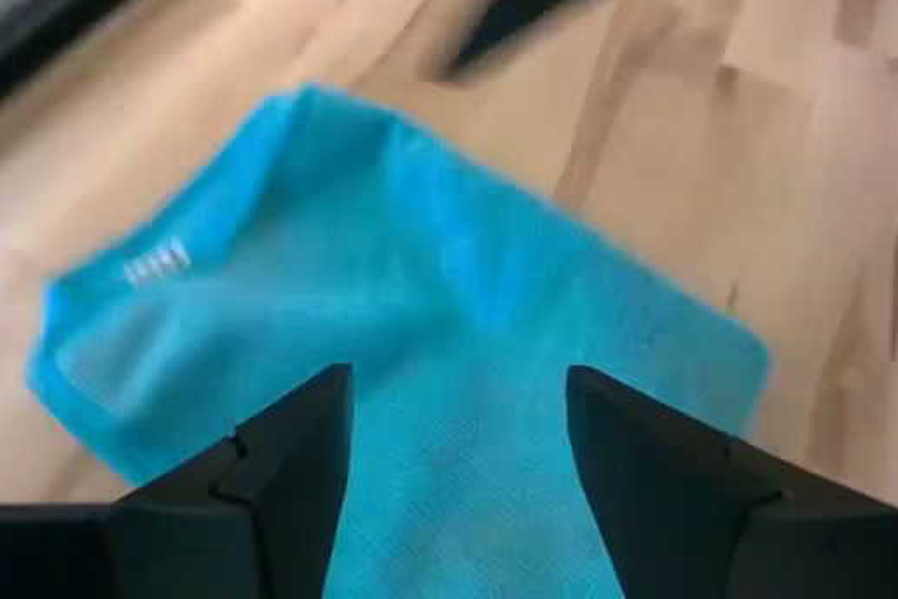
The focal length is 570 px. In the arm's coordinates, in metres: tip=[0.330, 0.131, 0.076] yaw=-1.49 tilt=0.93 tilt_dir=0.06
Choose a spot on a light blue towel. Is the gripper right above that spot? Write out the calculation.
Light blue towel: at (343, 248)
Where the gripper would land: (437, 484)
Gap right in the picture ~ -0.032 m
Gap up in the picture ~ 0.082 m
Picture right, in the arm's axes = (cos(yaw), sin(yaw)) = (cos(-1.49), sin(-1.49)) = (0.081, -0.997)
Picture up, in the arm's axes = (-sin(yaw), cos(yaw)) = (0.997, 0.081)
Move = gap right * picture right + gap up * picture up = -0.032 * (0.081, -0.997) + 0.082 * (0.997, 0.081) = (0.079, 0.039) m
Target = tip + move = (0.330, 0.131) + (0.079, 0.039) = (0.409, 0.170) m
Distance to move = sqrt(0.079**2 + 0.039**2) = 0.088 m
Lined up (within 0.02 m)? 0.088 >= 0.02, so no
